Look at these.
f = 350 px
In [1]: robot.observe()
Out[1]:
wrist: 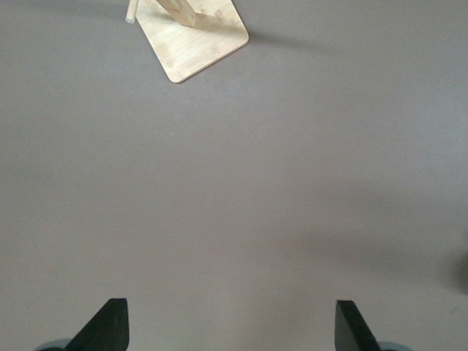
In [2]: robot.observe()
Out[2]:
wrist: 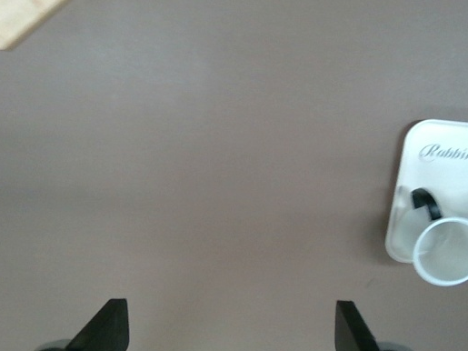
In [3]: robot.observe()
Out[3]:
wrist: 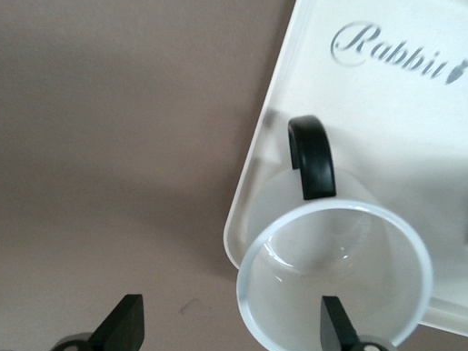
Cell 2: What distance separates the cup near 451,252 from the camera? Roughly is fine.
The camera is 505 mm from the cup near 451,252.
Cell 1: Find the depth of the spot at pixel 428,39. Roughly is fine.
581 mm or so.
